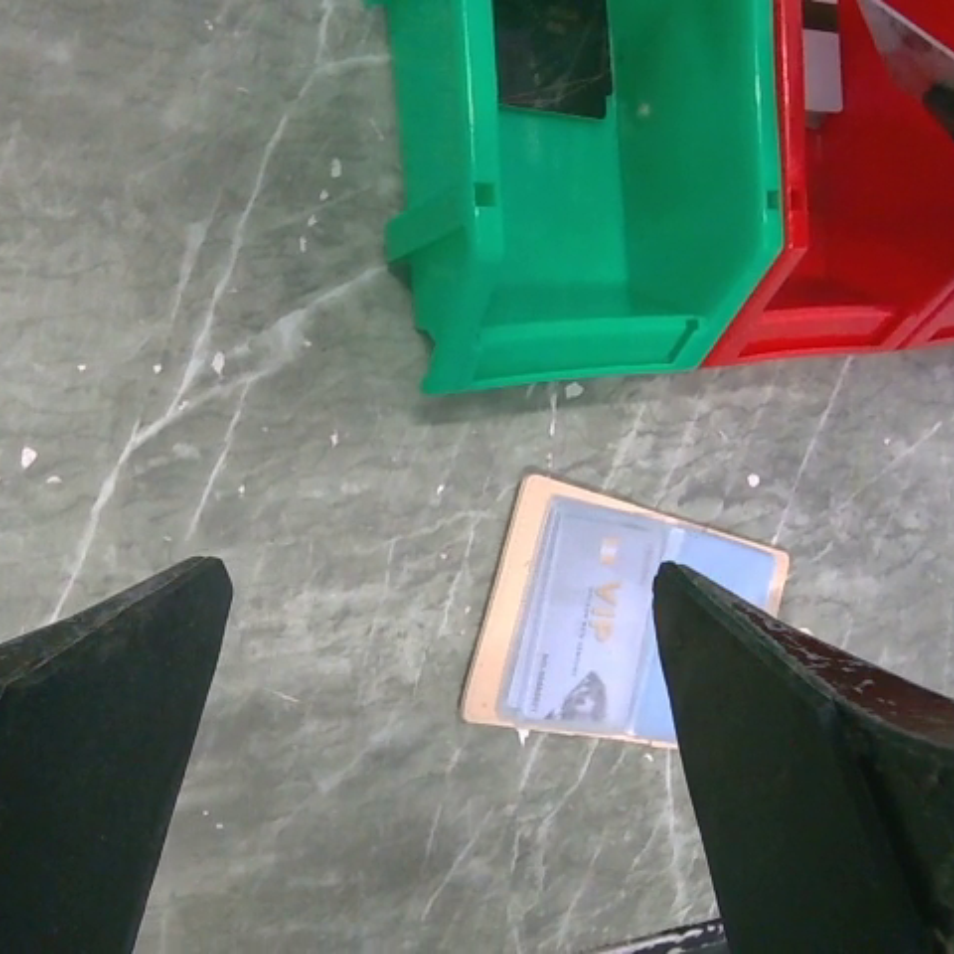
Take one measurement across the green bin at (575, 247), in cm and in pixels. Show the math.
Actual size ≈ 13.1 cm
Edge pixels: (406, 197), (779, 178)
Size in the image = √((779 − 406)² + (197 − 178)²) = 373 px
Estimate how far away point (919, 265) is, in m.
0.34
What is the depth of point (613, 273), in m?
0.33
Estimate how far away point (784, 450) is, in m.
0.39
